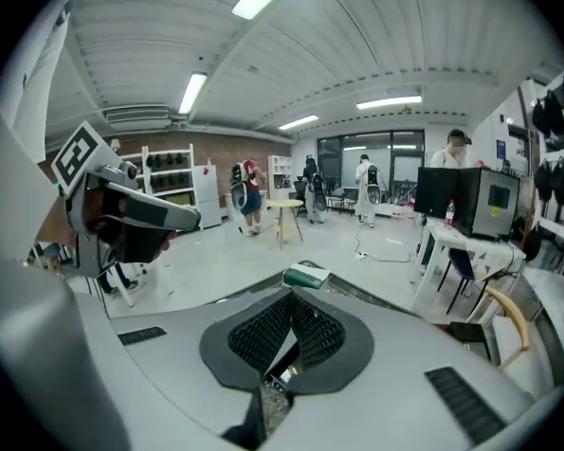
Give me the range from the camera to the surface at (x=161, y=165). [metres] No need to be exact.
2.32 m
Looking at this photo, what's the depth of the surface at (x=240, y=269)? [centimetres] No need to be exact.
181 cm
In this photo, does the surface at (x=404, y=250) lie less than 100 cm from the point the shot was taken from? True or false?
false
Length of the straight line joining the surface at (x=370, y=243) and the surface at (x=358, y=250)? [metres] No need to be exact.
0.36 m
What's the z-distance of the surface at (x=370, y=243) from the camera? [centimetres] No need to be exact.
218 cm
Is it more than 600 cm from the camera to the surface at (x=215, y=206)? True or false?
false
